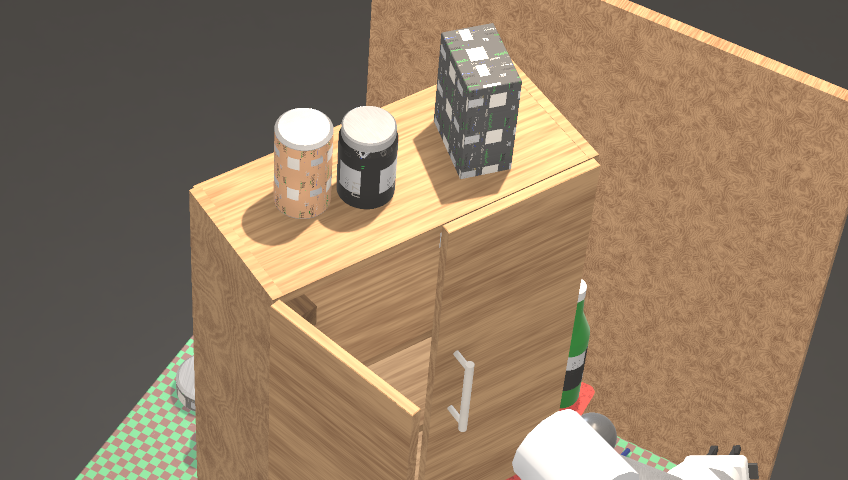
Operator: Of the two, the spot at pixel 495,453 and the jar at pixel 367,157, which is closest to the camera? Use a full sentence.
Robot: Comparing the spot at pixel 495,453 with the jar at pixel 367,157, the nearer to the camera is the jar at pixel 367,157.
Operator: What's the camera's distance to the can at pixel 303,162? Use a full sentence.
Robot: The range from the camera to the can at pixel 303,162 is 2.56 metres.
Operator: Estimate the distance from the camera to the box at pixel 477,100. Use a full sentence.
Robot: The box at pixel 477,100 is at a depth of 2.60 metres.
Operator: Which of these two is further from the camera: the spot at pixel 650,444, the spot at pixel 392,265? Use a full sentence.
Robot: Comparing how far the spot at pixel 650,444 and the spot at pixel 392,265 are from the camera, the farther is the spot at pixel 650,444.
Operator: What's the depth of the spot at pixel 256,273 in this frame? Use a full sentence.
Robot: The spot at pixel 256,273 sits 2.58 metres from the camera.
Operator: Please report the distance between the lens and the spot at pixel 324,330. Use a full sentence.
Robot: The spot at pixel 324,330 sits 2.78 metres from the camera.
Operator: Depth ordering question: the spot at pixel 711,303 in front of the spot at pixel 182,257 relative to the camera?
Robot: yep
